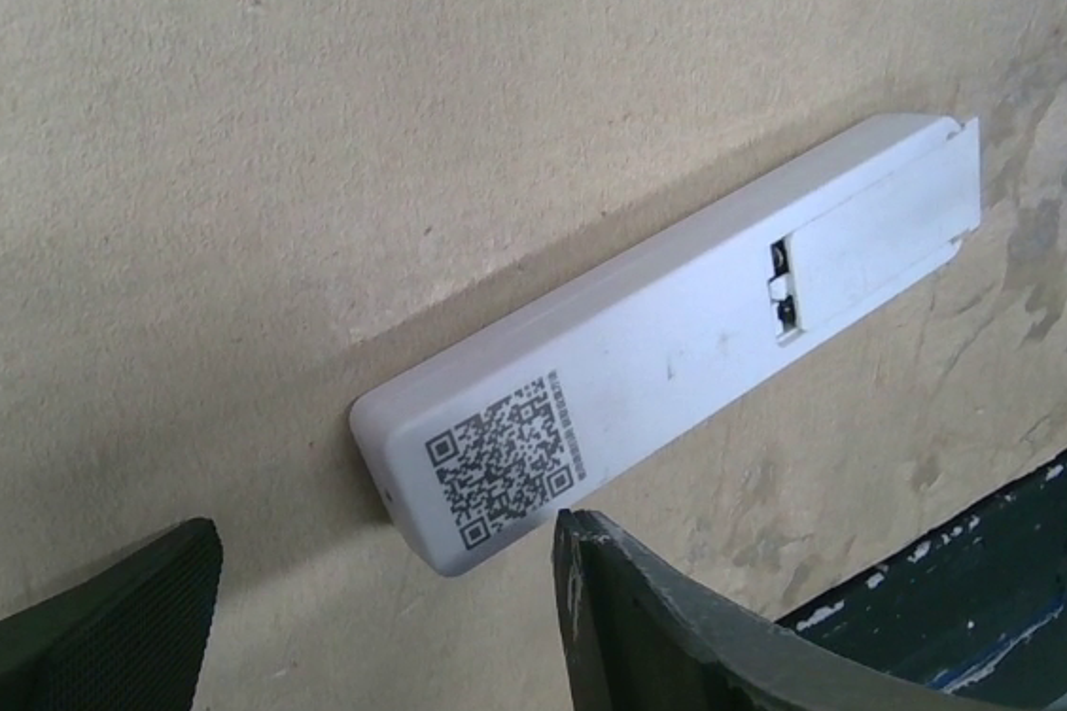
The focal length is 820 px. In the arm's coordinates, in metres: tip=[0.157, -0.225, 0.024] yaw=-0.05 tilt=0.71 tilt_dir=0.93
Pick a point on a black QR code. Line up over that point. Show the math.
Black QR code: at (507, 464)
Spot straight below the gripper: (396, 524)
Gap right in the picture ≈ 0.021 m
Gap up in the picture ≈ 0.010 m
Picture right, in the arm's axes = (cos(yaw), sin(yaw)) = (cos(-0.05), sin(-0.05)) = (0.999, -0.050)
Picture up, in the arm's axes = (-sin(yaw), cos(yaw)) = (0.050, 0.999)
Move = gap right × picture right + gap up × picture up = 0.021 × (0.999, -0.050) + 0.010 × (0.050, 0.999) = (0.021, 0.009) m
Goal = tip + move = (0.157, -0.225) + (0.021, 0.009) = (0.178, -0.216) m
Distance to move = √(0.021² + 0.009²) = 0.023 m
Lined up to begin with (within 0.02 m)? 0.023 ≥ 0.02, so no
